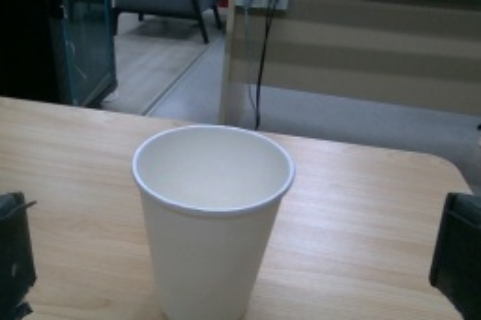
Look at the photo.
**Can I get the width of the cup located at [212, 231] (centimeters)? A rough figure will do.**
Probably around 6 cm.

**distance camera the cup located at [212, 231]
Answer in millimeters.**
The camera is 165 mm from the cup located at [212, 231].

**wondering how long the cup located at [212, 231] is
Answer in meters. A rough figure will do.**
Roughly 0.10 m.

